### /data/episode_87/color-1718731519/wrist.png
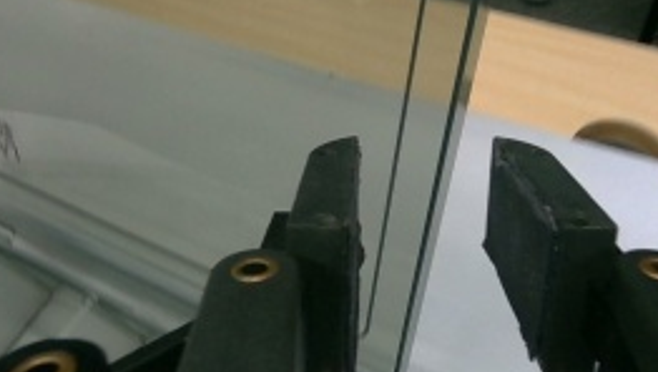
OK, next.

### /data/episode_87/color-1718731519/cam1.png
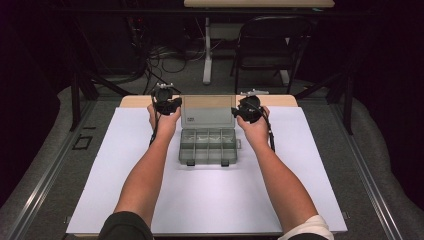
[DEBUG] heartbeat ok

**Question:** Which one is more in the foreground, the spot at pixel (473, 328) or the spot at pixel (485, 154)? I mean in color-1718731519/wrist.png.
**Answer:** the spot at pixel (473, 328)

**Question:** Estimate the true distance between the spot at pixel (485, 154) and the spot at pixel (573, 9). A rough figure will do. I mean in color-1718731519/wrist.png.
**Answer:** roughly 117 centimeters

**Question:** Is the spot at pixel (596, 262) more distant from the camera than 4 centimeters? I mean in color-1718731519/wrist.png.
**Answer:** yes

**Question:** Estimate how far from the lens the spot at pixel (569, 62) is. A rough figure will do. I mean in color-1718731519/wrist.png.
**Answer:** roughly 29 centimeters

